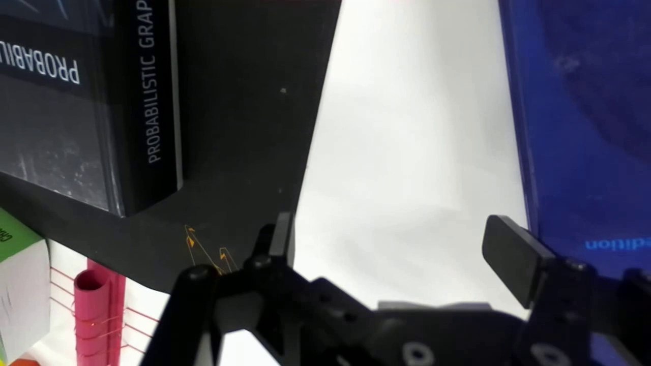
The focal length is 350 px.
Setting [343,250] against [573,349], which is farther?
[343,250]

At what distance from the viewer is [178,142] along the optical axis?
8.51 inches

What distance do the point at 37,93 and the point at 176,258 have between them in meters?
0.147

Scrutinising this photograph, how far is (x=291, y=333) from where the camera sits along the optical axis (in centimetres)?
9.4

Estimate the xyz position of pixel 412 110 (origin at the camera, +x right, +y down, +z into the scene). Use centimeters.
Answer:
(4.5, -3.6, 17.0)

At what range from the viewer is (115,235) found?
288mm

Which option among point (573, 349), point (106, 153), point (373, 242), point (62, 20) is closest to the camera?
point (573, 349)

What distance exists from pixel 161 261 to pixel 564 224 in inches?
10.83

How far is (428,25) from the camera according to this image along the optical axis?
0.503ft

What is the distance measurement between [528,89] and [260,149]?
0.139 metres

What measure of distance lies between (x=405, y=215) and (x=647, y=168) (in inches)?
4.13

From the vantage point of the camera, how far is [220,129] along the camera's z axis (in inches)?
8.25

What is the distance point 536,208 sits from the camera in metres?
0.168

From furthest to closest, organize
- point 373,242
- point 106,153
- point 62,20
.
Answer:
point 373,242
point 106,153
point 62,20

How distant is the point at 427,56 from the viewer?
158 mm

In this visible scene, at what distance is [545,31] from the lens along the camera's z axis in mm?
136

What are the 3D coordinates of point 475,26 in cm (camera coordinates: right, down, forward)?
(6.6, -6.6, 14.8)

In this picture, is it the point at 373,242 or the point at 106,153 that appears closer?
the point at 106,153

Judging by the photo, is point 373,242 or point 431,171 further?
point 373,242

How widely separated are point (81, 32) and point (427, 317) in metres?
0.179

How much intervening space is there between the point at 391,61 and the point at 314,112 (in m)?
0.047

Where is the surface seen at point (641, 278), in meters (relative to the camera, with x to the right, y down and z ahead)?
(0.095, 0.029, 0.104)

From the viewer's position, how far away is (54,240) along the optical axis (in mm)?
323
